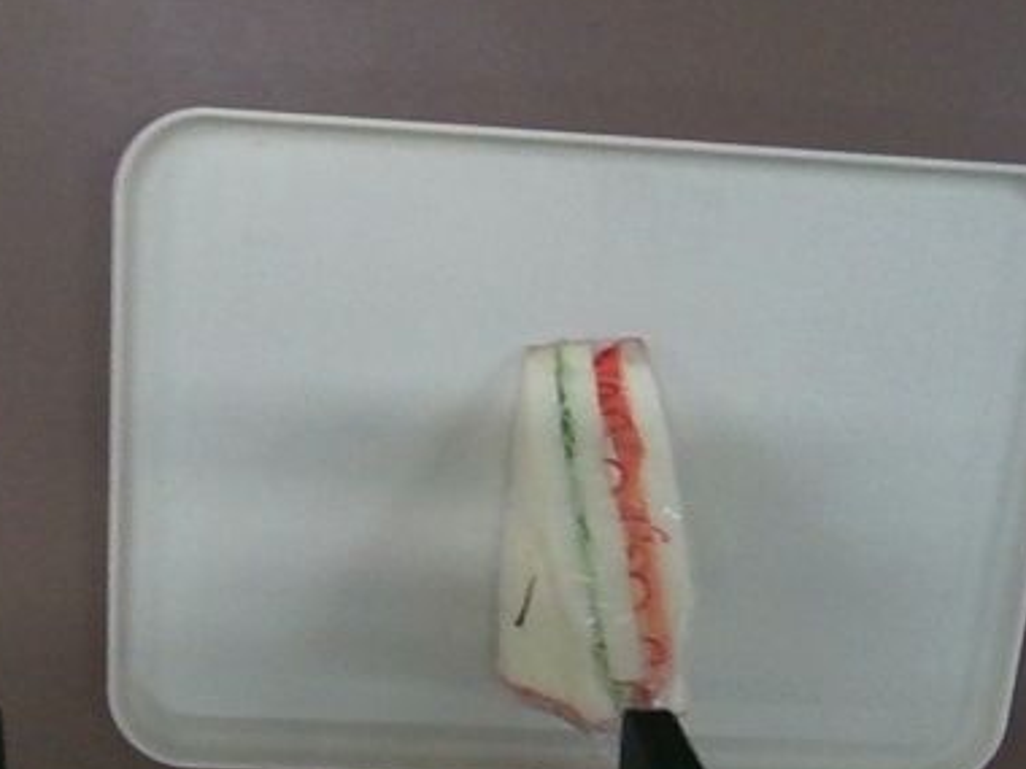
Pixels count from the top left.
Longest side of the sandwich near (598, 535) — how long? Use centimetres.
=> approximately 14.5 cm
What's the distance to the sandwich near (598, 535) from the camera position? Use centimetres.
=> approximately 37.5 cm
need distance the sandwich near (598, 535) to the tray near (311, 403)
Use centimetres.
=> approximately 12.3 cm
